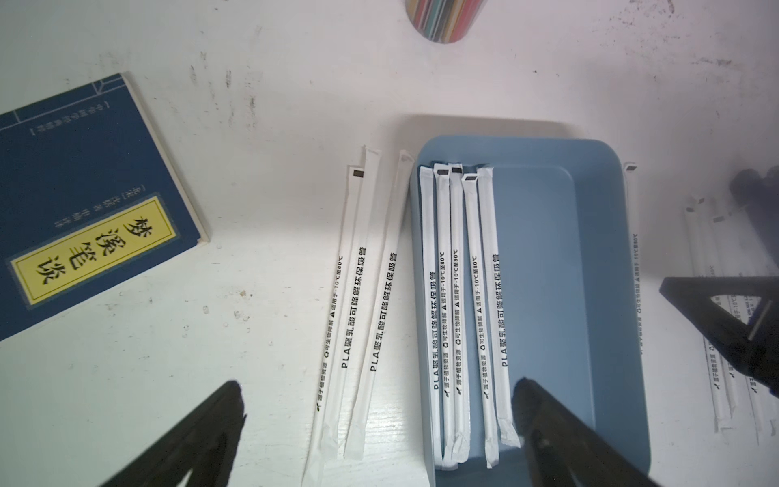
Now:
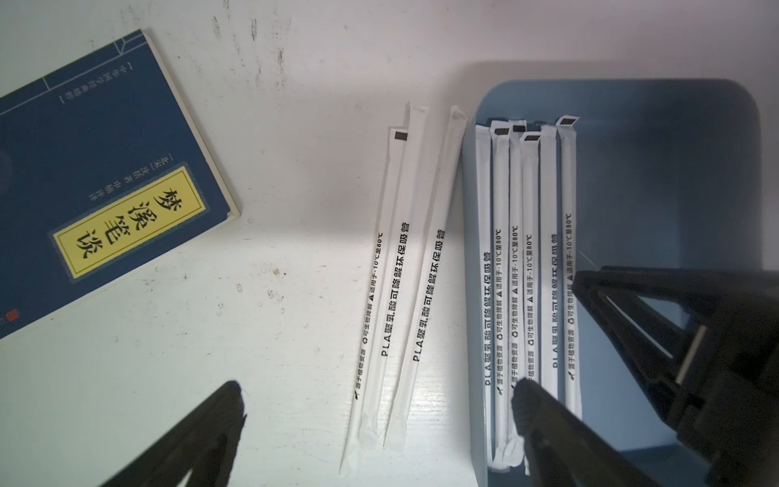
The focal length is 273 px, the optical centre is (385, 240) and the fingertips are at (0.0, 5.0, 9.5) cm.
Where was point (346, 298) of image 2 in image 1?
[309, 316]
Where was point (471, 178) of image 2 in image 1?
[417, 210]
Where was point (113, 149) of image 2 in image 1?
[84, 179]
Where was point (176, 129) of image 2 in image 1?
[150, 162]
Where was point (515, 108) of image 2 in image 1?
[452, 153]
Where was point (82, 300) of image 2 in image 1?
[38, 327]
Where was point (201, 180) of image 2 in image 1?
[173, 209]
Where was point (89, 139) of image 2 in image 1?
[59, 169]
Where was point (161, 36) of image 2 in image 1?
[139, 79]
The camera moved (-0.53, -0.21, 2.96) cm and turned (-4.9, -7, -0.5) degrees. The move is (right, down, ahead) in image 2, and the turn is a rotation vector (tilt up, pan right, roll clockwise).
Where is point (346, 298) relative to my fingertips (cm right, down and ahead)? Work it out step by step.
In image 1: (309, 316)
Lens distortion: small
With the camera's turn undone = (309, 316) rotated by (4.9, 7, 0.5) degrees = (345, 289)
Disparity in y = 289 − 298 = -9 px, too small to triangulate
Depth ≈ 19.8 cm
Right of the camera ≈ -2.8 cm
Down from the camera ≈ 4.0 cm
From the fingertips = (right, down, depth) − fingertips = (-2.8, 4.0, 19.8) − (0.0, 5.0, 9.5) = (-2.8, -1.0, 10.3) cm
Between the fingers? no
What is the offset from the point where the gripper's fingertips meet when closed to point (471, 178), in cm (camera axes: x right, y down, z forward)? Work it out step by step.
In image 1: (417, 210)
Lens distortion: small
With the camera's turn undone = (417, 210) rotated by (4.9, 7, 0.5) degrees = (453, 186)
Disparity in x = 453 − 471 = -18 px
Pixels from centre = 453 − 385 = 68 px
Depth = (focal length × move right − pixels from centre × move ahead) ÷ disparity = (273 × (-0.53) − 68 × 2.96) ÷ (-18) = (-144.69 − 201.28) ÷ (-18) = -345.97 ÷ (-18) = 19.2 cm
Right of the camera ≈ 6.0 cm
Down from the camera ≈ -4.1 cm
From the fingertips = (right, down, depth) − fingertips = (6.0, -4.1, 19.2) − (0.0, 5.0, 9.5) = (6.0, -9.1, 9.7) cm
Between the fingers? no
